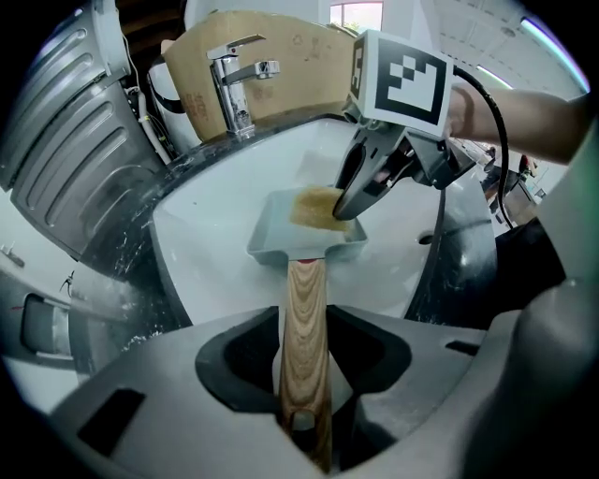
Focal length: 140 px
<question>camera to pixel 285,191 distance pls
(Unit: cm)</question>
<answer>32.9 cm</answer>
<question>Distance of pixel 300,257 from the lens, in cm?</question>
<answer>15.4 cm</answer>
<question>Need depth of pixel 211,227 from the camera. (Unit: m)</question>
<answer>0.243 m</answer>
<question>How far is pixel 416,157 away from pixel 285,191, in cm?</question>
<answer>28.0 cm</answer>
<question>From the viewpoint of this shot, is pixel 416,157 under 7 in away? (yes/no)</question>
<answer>yes</answer>
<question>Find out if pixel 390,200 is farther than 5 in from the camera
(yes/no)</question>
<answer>yes</answer>
